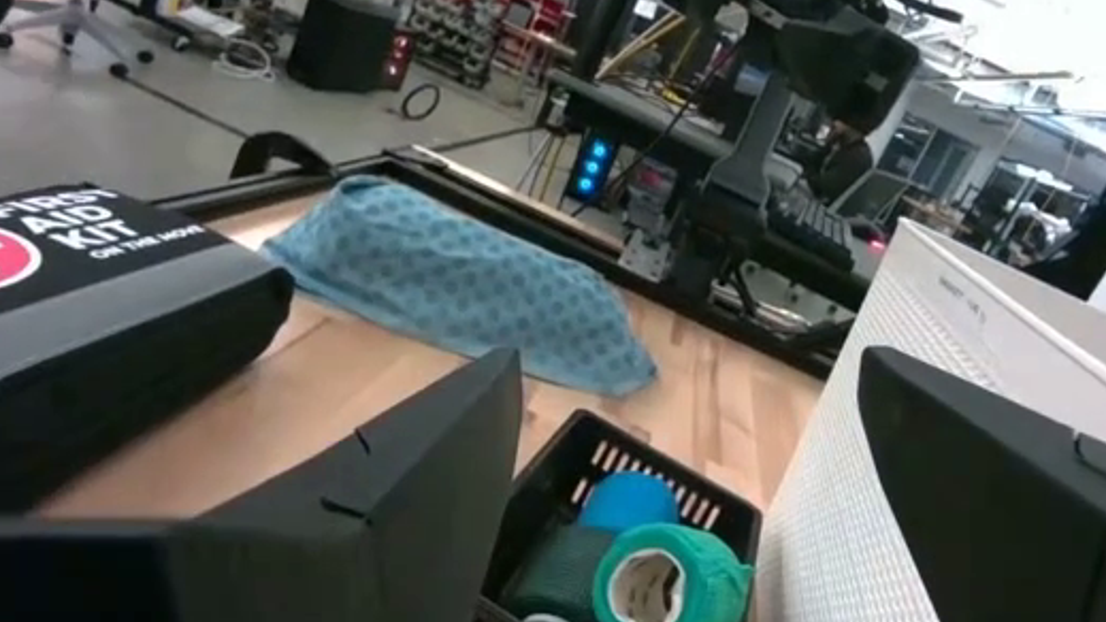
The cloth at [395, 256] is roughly 92 mm across.
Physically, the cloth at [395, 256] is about 290 mm in length.
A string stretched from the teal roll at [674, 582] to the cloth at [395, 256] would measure 306 mm.
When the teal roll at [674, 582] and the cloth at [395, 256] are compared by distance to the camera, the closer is the teal roll.
